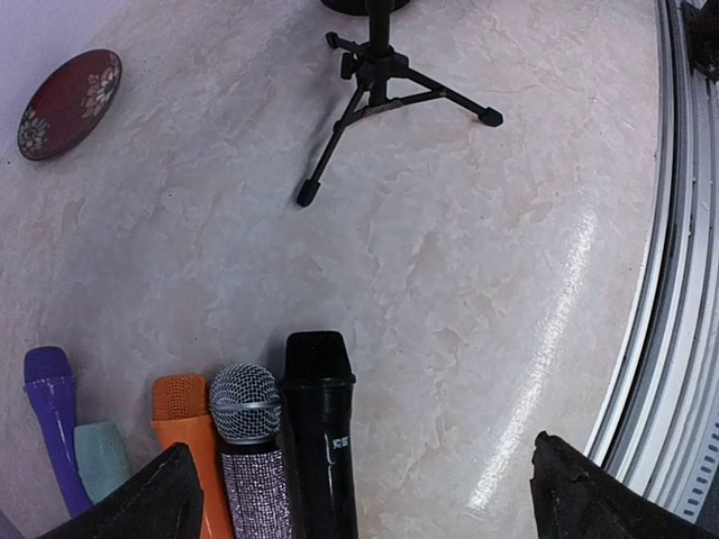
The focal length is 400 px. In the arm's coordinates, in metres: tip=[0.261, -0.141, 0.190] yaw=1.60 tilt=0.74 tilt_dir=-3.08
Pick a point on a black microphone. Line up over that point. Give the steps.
Black microphone: at (318, 381)
Spot straight below the gripper: (374, 413)
Gap right in the picture ≈ -0.032 m
Gap up in the picture ≈ 0.023 m
Picture right, in the arm's axes = (cos(yaw), sin(yaw)) = (cos(1.60), sin(1.60)) = (-0.029, 1.000)
Picture up, in the arm's axes = (-sin(yaw), cos(yaw)) = (-1.000, -0.029)
Move = gap right * picture right + gap up * picture up = -0.032 * (-0.029, 1.000) + 0.023 * (-1.000, -0.029) = (-0.022, -0.033) m
New position = tip + move = (0.261, -0.141) + (-0.022, -0.033) = (0.239, -0.174) m
Distance to move = sqrt((-0.022)^2 + (-0.033)^2) = 0.040 m
Lined up before the move (within 0.02 m)? 0.040 >= 0.02, so no
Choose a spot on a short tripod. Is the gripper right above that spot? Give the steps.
Short tripod: at (373, 61)
Spot straight below the gripper: (374, 413)
Gap right in the picture ≈ 0.008 m
Gap up in the picture ≈ 0.243 m
Picture right, in the arm's axes = (cos(yaw), sin(yaw)) = (cos(1.60), sin(1.60)) = (-0.029, 1.000)
Picture up, in the arm's axes = (-sin(yaw), cos(yaw)) = (-1.000, -0.029)
Move = gap right * picture right + gap up * picture up = 0.008 * (-0.029, 1.000) + 0.243 * (-1.000, -0.029) = (-0.243, 0.001) m
New position = tip + move = (0.261, -0.141) + (-0.243, 0.001) = (0.018, -0.140) m
Distance to move = sqrt((-0.243)^2 + 0.001^2) = 0.243 m
Lined up (within 0.02 m)? 0.243 >= 0.02, so no
